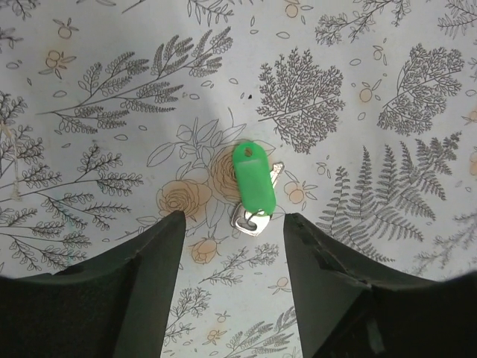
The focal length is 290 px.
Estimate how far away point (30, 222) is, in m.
0.164
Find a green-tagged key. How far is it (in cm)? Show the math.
Location: (249, 156)
Edge pixels: (246, 142), (261, 210)
Apparent span = √((261 - 246)² + (210 - 142)²) = 70 px
Real span ≈ 4.4 cm
Distance = focal length · real span / apparent span = 290 · 4.4 / 70 = 18.2 cm
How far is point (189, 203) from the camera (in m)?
0.183
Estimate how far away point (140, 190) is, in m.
0.174
